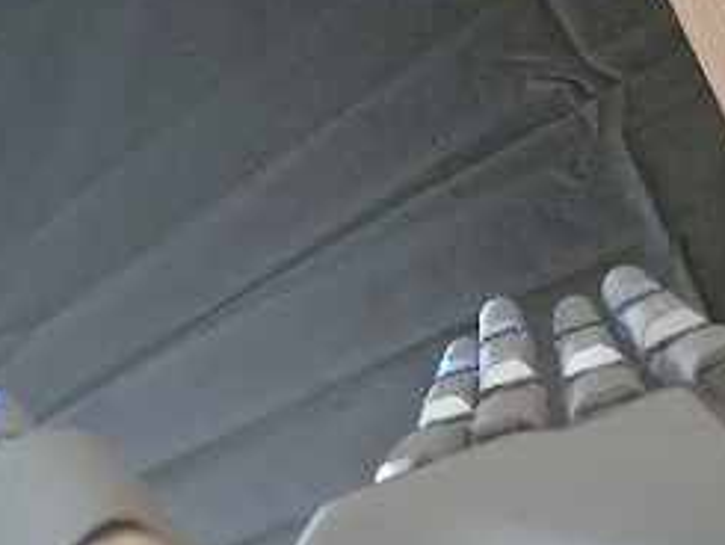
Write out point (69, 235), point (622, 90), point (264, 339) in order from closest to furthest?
point (622, 90) < point (264, 339) < point (69, 235)

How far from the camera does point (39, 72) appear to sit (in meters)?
0.70

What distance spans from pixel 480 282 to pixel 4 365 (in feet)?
1.61

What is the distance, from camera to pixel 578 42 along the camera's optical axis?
507 millimetres

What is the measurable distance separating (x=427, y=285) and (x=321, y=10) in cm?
24.8

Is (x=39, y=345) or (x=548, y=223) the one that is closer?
(x=548, y=223)

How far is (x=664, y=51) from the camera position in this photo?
0.48m

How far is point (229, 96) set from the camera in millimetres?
616

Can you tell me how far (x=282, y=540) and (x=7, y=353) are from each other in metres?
0.34

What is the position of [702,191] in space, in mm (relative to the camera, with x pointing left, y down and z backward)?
(-249, -54, -468)

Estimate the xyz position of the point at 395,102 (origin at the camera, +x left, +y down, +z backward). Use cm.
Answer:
(-2.9, -13.2, -55.7)

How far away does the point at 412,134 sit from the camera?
0.55 meters

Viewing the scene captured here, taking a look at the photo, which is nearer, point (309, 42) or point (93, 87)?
point (309, 42)

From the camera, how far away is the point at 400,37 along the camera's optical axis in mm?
560

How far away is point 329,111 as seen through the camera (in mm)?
578

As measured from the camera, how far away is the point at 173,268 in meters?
0.62

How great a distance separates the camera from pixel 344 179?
22.33 inches

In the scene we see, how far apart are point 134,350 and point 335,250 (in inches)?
8.62

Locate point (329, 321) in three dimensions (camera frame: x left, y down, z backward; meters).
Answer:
(0.026, 0.038, -0.562)

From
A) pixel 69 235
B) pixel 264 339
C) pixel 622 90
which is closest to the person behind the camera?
pixel 622 90

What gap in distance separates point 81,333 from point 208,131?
220mm

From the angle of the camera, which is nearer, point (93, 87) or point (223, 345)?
point (223, 345)

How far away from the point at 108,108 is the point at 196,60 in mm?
106
